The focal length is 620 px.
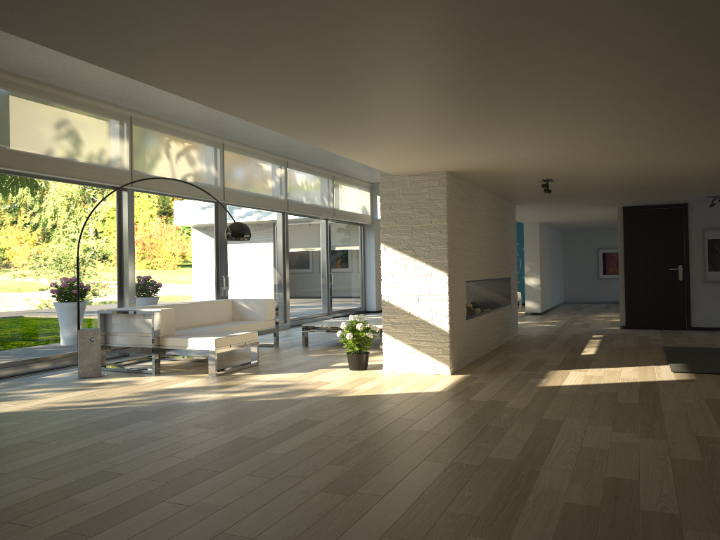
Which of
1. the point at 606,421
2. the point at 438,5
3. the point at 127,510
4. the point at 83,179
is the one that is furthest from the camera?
the point at 83,179

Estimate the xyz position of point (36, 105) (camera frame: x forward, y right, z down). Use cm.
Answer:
(648, -336, -163)

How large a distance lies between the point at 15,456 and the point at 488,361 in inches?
185

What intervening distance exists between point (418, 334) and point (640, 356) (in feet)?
9.01

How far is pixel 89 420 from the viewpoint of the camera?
4.38 m

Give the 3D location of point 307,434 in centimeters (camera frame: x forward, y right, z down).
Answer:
(390, -33, 108)

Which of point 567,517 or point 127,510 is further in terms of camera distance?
point 127,510

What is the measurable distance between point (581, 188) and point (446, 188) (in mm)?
2368

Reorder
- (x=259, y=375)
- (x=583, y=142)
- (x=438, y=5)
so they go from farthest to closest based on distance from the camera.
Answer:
(x=259, y=375), (x=583, y=142), (x=438, y=5)

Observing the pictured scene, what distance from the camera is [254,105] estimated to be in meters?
3.50

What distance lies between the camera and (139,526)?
8.25 ft

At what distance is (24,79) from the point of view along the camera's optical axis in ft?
20.8

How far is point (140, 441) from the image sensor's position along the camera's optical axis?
12.4 feet

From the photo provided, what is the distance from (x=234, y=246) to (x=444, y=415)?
6.13 m

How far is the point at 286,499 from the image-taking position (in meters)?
2.79

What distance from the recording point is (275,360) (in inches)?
282

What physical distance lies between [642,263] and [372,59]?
27.6 ft

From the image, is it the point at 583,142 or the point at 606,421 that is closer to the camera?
the point at 606,421

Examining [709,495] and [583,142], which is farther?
[583,142]

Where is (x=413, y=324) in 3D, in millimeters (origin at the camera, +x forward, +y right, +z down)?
(6095, 519, 611)

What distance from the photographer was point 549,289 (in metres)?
14.4

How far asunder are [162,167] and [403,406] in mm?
5148

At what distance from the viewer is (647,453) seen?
3.37 meters
